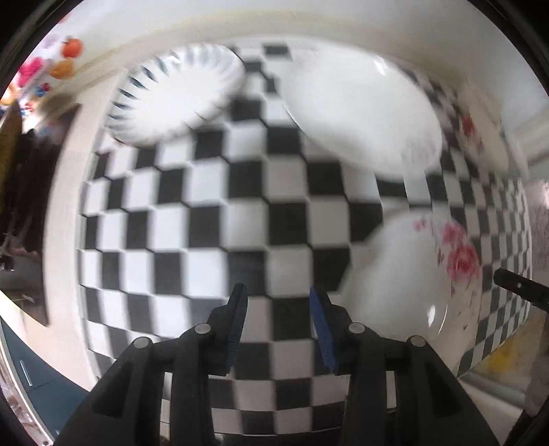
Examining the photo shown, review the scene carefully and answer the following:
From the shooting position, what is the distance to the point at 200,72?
0.225 metres

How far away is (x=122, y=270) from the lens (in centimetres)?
19.0

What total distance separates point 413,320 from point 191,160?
0.965 feet

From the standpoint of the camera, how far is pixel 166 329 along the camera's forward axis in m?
0.181

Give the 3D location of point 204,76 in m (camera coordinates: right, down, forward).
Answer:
(-0.100, -0.221, 0.224)

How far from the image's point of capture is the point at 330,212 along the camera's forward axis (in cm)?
20.2

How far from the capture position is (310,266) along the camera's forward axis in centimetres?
19.4

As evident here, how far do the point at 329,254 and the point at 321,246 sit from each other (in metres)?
0.011

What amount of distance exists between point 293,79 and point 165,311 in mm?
316

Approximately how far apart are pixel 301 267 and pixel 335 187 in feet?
0.286

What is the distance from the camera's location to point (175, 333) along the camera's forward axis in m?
0.179

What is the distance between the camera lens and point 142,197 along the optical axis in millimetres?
202

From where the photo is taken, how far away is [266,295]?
0.189m

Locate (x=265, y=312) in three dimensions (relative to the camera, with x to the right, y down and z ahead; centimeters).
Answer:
(-1.0, 7.4, 18.6)

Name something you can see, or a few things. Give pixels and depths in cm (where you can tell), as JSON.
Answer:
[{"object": "rose bowl", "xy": [480, 130]}, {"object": "large white plate", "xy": [360, 113]}, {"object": "black-striped plate", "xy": [178, 100], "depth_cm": 21.9}]
